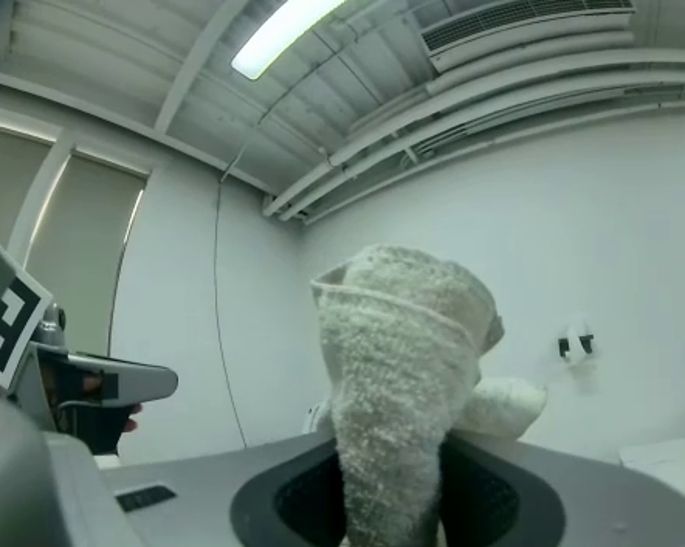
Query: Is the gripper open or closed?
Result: Closed around something
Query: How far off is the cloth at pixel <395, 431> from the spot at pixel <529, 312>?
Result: I get 57.7 inches.
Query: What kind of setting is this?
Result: It is an indoor room with white walls and exposed pipes along the ceiling.
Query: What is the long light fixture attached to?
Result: The long, lit fixture is on the ceiling, above the rest of the room.
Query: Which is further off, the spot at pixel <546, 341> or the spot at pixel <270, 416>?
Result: The spot at pixel <270, 416> is further.
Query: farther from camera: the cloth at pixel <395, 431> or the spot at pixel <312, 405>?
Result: The spot at pixel <312, 405> is deeper.
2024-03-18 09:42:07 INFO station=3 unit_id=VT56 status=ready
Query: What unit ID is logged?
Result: The logged unit ID is VT56.
